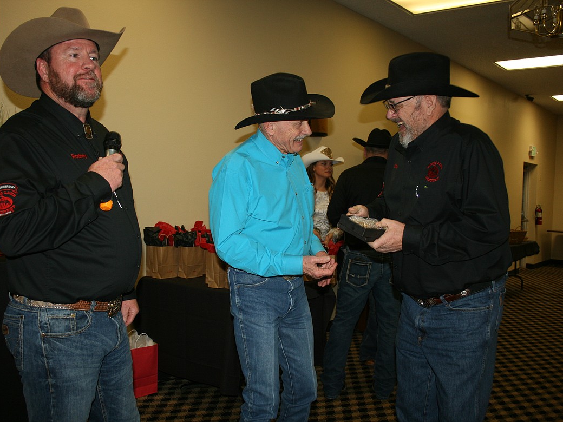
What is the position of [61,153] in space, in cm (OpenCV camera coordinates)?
(-74, -19, 161)

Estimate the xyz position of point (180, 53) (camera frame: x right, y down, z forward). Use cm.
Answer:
(-77, -120, 367)

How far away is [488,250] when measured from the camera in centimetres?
181

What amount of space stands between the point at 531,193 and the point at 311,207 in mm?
11040

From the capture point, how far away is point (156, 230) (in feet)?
10.6

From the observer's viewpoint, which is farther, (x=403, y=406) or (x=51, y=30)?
(x=403, y=406)

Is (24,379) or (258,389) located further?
(258,389)

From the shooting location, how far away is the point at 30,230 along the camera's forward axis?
139 cm

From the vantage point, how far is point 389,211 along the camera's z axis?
2.19m

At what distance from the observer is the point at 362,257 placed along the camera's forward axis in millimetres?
3329

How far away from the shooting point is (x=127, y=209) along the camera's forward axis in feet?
5.93

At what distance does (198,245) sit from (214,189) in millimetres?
1376

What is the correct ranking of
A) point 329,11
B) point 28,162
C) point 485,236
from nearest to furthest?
1. point 28,162
2. point 485,236
3. point 329,11

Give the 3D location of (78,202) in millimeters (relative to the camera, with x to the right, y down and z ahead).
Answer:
(-619, -27, 1463)

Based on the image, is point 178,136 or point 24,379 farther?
point 178,136

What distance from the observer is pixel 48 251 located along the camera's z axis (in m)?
1.52

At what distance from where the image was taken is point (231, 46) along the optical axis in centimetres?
415

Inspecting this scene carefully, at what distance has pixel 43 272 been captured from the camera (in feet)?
4.94

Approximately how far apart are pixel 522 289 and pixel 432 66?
24.1 ft

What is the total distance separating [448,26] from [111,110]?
16.0ft

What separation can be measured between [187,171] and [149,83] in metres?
0.74

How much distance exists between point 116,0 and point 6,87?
960mm

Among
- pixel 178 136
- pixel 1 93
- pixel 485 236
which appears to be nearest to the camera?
pixel 485 236
